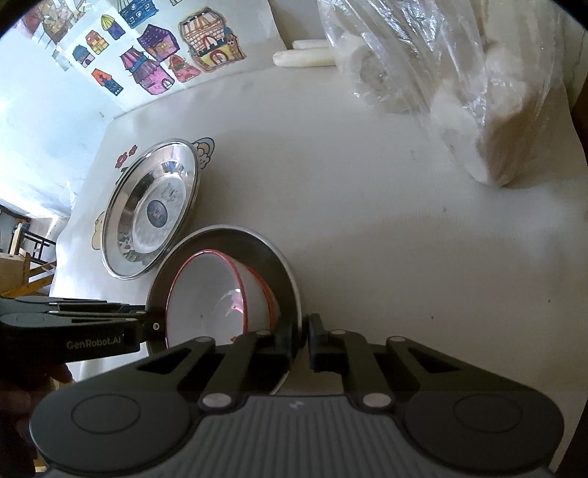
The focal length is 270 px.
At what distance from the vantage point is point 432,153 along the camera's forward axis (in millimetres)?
196

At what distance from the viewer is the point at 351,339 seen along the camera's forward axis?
0.093 m

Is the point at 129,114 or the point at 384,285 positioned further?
the point at 129,114

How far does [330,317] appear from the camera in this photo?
0.191m

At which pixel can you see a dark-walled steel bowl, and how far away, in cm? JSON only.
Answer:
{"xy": [257, 250], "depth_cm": 14.9}

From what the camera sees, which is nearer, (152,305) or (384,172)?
(152,305)

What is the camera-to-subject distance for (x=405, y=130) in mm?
211

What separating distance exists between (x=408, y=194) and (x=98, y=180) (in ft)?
1.661

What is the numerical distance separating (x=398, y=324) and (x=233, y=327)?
4.28 inches

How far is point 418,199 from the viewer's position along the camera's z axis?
0.191 meters

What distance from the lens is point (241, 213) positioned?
0.246 metres

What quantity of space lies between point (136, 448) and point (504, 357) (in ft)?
0.671

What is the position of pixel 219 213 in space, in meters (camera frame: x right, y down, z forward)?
(-0.075, -0.038, 0.256)

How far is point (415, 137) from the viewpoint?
0.205 metres

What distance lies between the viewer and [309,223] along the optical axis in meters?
0.218

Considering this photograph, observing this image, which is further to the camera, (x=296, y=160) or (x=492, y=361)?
(x=296, y=160)

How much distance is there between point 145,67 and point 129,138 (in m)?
0.132

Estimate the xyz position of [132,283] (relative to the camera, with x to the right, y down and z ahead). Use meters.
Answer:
(-0.193, 0.036, 0.275)
